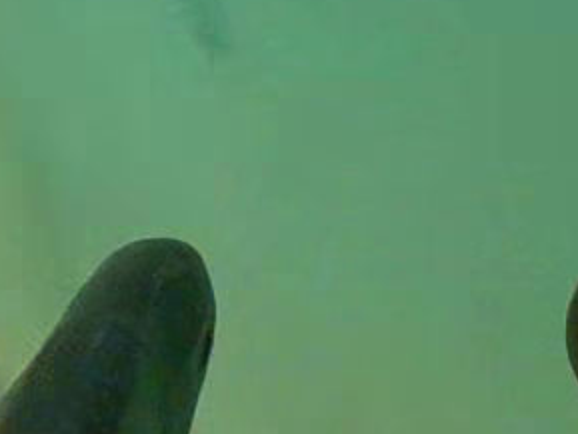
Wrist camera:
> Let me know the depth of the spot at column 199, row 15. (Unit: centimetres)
About 22 centimetres
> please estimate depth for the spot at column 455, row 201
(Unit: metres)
About 0.22 metres
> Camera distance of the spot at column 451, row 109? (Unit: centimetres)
About 21 centimetres
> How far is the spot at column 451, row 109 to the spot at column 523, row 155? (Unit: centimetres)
About 2 centimetres
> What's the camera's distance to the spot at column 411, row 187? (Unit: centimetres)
About 22 centimetres
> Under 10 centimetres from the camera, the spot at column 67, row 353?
Yes
